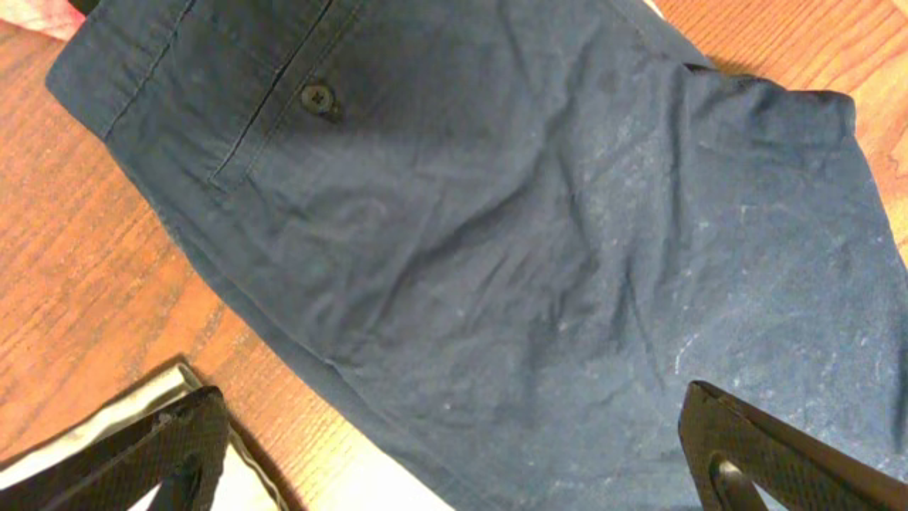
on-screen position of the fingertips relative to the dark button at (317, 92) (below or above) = Below
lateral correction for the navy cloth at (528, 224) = Right
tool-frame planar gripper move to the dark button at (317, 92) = 7.0 centimetres to the left, 4.8 centimetres up
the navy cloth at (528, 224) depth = 24.8 centimetres
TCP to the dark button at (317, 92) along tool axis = 17.7 centimetres
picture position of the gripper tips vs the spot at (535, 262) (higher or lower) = Lower
